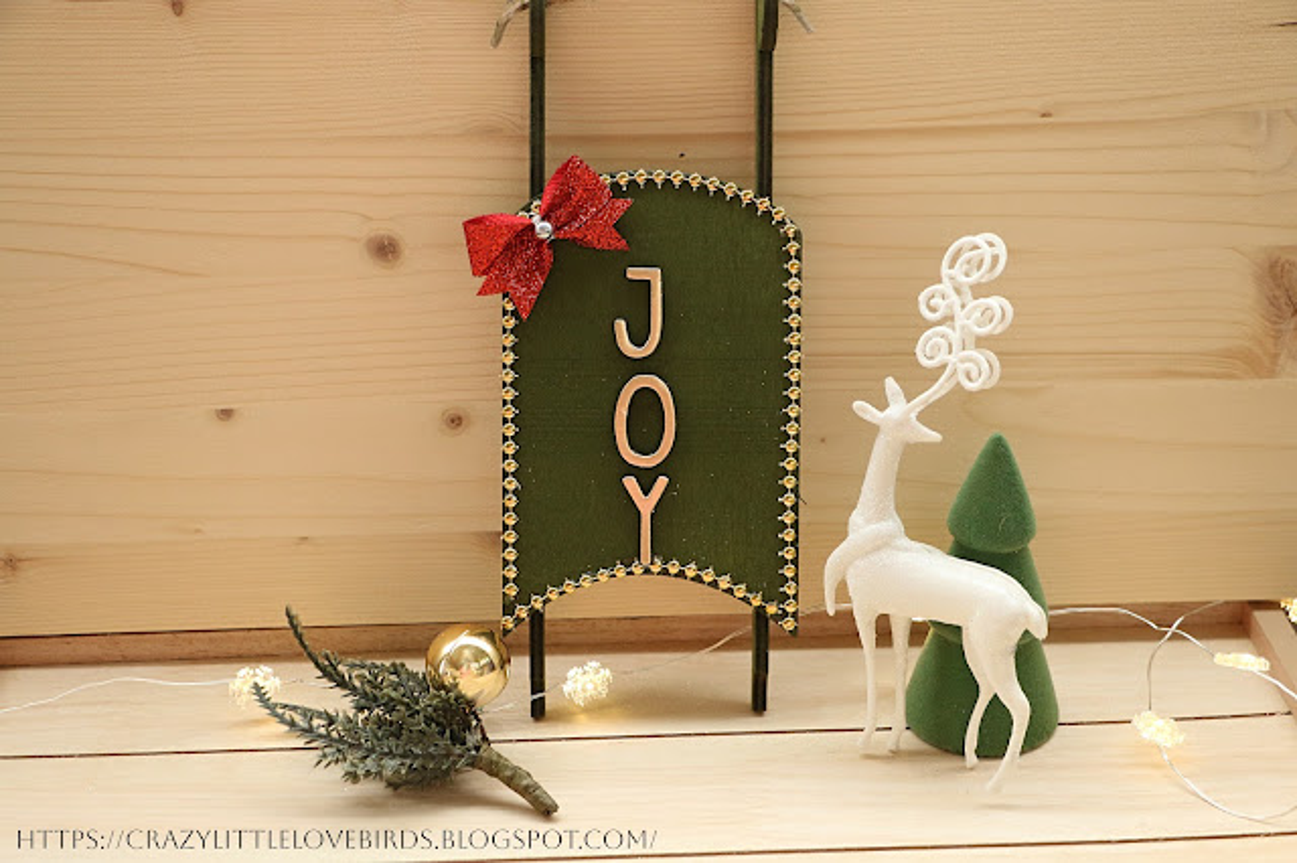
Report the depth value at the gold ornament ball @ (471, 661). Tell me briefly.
Close to 71.7 centimetres.
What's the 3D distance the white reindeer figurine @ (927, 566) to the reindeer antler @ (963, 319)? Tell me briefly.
It's about 8.6 centimetres.
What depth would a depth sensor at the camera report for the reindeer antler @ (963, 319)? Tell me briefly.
The reindeer antler @ (963, 319) sits about 70.4 centimetres away.
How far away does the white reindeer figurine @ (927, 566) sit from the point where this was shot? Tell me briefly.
Roughly 70.5 centimetres.
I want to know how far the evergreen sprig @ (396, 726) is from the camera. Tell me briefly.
Approximately 70.3 centimetres.
